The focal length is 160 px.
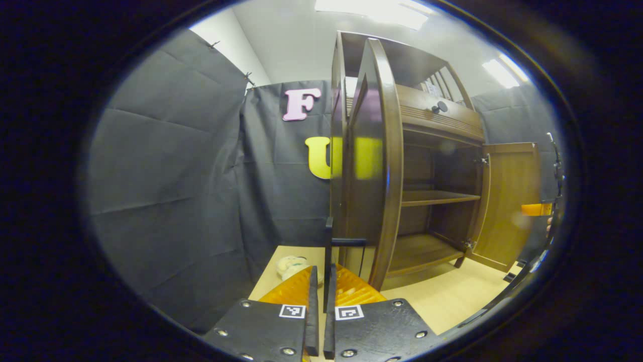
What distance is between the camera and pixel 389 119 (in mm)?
96

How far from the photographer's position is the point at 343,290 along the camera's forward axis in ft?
0.258

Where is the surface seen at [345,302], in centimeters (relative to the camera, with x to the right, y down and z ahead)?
(1.4, 7.5, 6.5)

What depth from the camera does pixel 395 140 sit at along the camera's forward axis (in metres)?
0.097

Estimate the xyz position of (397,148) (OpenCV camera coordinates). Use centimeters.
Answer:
(5.2, -2.7, 9.7)

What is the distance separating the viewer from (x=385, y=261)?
99 mm

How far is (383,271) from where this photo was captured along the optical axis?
9.9 centimetres

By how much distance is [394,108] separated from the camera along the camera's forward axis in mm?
95

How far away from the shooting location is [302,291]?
83 mm

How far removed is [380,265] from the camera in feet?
0.325

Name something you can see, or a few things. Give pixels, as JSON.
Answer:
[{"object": "shelf", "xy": [437, 197]}, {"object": "shoe cabinet", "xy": [431, 125]}, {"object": "light wooden floor", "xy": [452, 296]}, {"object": "black cloth wall", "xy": [171, 190]}]
